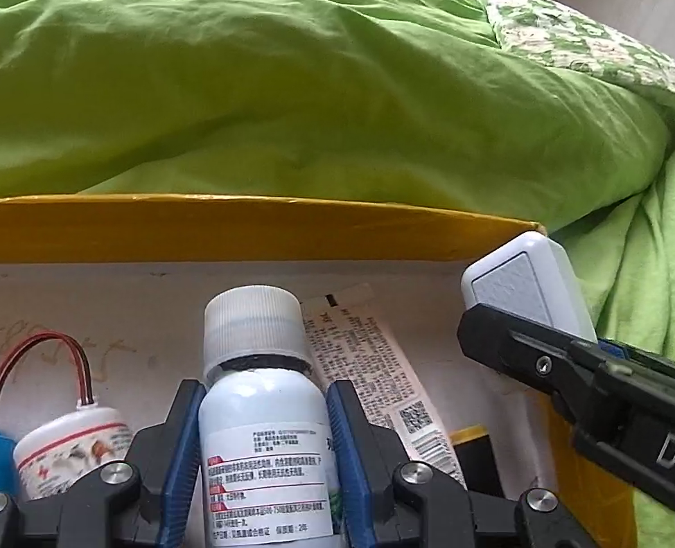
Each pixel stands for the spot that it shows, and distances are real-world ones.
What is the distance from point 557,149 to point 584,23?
21.3 centimetres

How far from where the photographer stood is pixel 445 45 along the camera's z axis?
0.187 m

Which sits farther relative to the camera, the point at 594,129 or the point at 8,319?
the point at 594,129

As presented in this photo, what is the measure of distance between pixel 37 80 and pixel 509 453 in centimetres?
25.1

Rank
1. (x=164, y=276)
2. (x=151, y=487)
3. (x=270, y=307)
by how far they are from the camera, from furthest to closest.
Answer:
1. (x=164, y=276)
2. (x=270, y=307)
3. (x=151, y=487)

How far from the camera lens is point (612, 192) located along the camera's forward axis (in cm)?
23.1

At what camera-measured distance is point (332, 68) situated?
0.560 ft

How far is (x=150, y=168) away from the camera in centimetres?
16.7

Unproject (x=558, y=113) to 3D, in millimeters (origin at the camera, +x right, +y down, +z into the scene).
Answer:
(125, -86, 201)

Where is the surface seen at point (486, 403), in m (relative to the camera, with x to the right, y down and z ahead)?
(0.061, 0.051, 0.159)

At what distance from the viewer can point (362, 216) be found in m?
0.141

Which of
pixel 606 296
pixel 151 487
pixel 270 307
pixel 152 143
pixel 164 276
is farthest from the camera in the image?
pixel 606 296

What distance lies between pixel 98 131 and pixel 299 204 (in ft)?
0.328

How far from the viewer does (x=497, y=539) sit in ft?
0.223

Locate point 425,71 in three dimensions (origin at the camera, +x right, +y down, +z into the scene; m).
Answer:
(0.044, -0.094, 0.182)

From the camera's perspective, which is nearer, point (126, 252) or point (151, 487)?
point (151, 487)

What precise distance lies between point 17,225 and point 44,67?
8.6cm

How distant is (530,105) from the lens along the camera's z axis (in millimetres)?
197

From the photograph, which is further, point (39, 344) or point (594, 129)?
point (594, 129)

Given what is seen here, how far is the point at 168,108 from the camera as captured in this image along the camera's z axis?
16.1 cm

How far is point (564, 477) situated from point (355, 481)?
12.1 cm

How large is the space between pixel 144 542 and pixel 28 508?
0.090ft

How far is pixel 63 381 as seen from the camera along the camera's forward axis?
0.112 m
